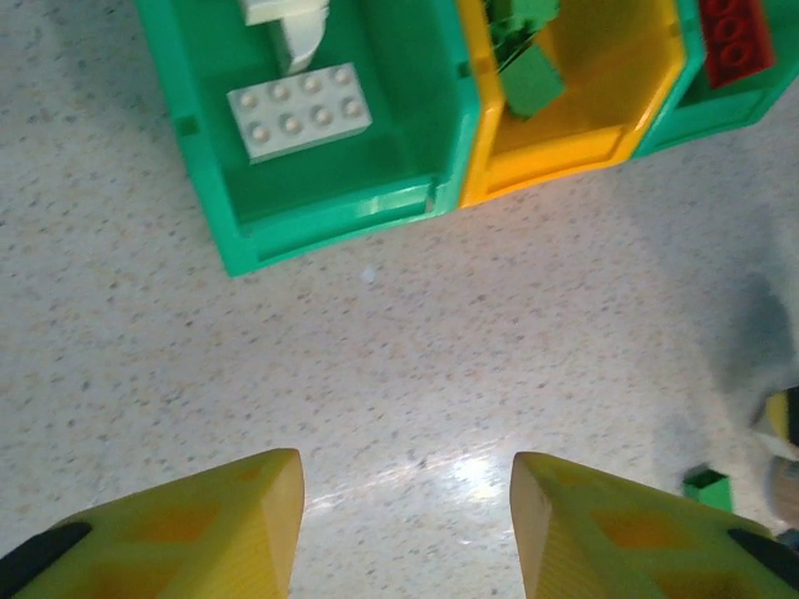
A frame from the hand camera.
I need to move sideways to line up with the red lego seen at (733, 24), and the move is 7.9 inches to the right.
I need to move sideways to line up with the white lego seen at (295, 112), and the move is 2.2 inches to the left.
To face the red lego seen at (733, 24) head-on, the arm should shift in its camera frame up.
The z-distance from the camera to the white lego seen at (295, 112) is 9.2 inches.
